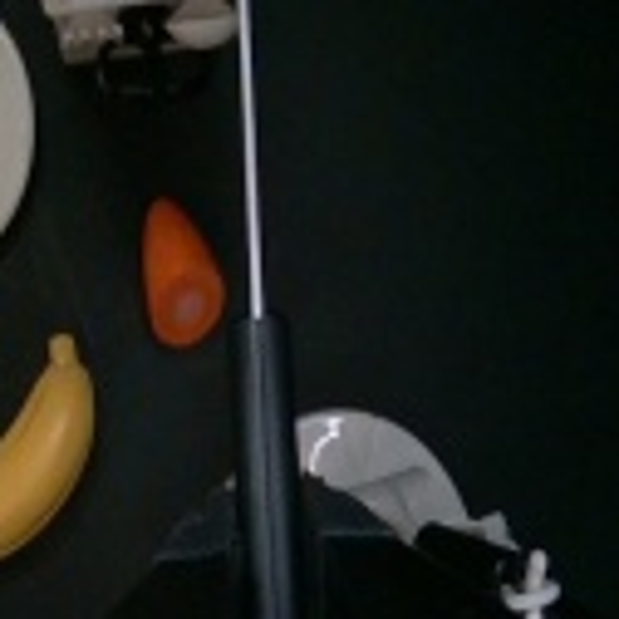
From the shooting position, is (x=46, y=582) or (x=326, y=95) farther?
(x=326, y=95)

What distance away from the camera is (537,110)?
410mm

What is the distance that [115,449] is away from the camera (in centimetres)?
34.7

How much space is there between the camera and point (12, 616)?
330 millimetres

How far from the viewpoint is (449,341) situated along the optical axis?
0.39 m

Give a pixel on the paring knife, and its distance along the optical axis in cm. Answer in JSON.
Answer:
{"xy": [257, 493], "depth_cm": 11.6}

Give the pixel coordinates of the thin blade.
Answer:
[253,159]

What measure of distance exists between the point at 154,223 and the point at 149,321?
3.5 centimetres

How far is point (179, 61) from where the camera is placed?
0.29 meters

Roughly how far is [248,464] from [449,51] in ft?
1.03

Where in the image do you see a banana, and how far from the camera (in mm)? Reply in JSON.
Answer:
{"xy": [12, 459], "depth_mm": 311}

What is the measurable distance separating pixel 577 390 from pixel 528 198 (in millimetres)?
76

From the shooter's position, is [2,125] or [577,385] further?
[577,385]

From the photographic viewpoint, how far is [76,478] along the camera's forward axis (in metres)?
0.32

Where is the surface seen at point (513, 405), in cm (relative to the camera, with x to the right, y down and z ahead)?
(10.1, 3.6, 39.3)

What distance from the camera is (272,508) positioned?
11.6cm

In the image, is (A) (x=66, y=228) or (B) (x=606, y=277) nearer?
(A) (x=66, y=228)

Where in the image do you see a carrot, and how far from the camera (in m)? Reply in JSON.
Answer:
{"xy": [189, 277], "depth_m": 0.334}

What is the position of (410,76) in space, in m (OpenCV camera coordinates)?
(0.048, -0.085, 0.396)

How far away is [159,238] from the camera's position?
33.9cm

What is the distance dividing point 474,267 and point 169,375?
15.6 centimetres
